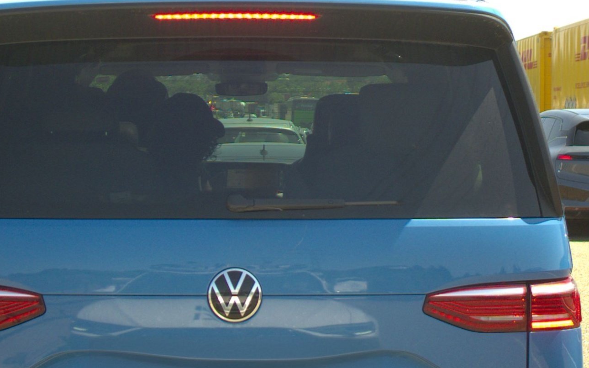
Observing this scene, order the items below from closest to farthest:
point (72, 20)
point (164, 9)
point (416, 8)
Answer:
point (72, 20) < point (416, 8) < point (164, 9)

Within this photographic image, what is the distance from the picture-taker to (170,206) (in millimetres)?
3906

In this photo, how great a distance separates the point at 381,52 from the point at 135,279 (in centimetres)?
81

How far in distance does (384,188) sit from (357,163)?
4.1 inches

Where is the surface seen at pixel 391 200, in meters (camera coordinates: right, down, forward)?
(0.24, 0.04, 3.94)

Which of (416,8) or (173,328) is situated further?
(416,8)

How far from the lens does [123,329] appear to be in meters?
3.76

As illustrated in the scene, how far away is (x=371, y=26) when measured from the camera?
3.73 m

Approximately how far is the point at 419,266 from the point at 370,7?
0.85 meters

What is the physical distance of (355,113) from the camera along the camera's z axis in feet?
12.6

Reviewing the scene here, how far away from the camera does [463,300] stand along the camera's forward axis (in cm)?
377

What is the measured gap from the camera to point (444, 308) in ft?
12.4

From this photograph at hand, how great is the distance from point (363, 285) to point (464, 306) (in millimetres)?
248

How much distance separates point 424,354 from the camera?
3.75 m

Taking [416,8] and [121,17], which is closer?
[121,17]

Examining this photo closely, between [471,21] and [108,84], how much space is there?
3.16 feet

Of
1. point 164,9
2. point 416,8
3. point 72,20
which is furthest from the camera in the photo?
point 164,9

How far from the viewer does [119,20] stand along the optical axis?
384 centimetres

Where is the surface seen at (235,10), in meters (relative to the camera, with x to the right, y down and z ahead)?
(-0.17, -0.50, 4.48)

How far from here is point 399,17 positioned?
13.0ft

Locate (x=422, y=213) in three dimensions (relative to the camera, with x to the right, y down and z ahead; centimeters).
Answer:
(32, 7, 395)

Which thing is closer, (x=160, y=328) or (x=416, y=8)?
(x=160, y=328)

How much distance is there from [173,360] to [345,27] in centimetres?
90
